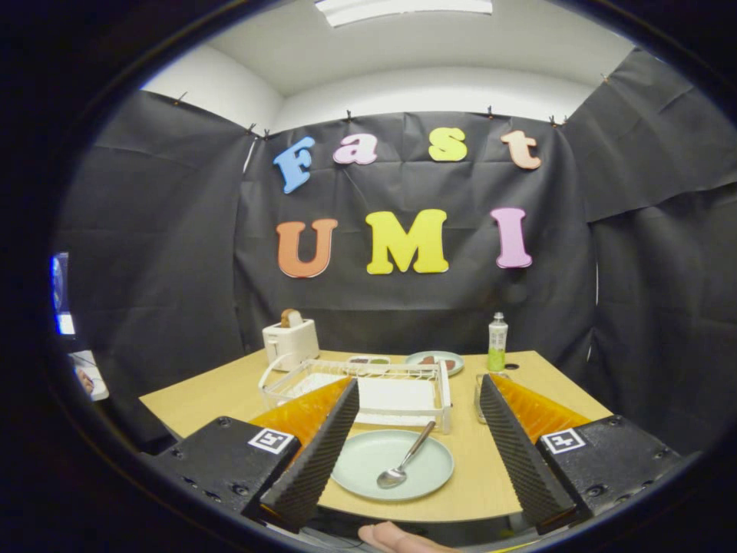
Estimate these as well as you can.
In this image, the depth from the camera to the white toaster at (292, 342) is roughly 29 in.
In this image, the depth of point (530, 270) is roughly 35 in.
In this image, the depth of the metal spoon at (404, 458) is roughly 11 in.
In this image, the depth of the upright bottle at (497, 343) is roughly 25 in.
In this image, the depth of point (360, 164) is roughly 42 in.
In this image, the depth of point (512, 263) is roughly 36 in.
